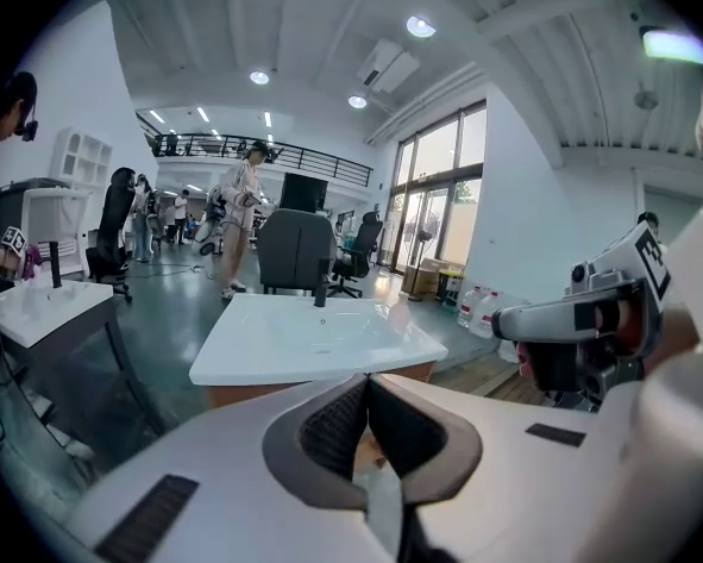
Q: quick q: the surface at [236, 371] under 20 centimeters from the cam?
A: no
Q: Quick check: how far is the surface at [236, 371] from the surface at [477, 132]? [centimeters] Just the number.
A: 493.0
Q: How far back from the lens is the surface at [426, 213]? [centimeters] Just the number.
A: 407.2
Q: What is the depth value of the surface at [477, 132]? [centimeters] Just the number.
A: 263.0
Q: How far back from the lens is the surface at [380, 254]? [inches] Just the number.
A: 226.8
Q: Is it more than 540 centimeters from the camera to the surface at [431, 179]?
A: no
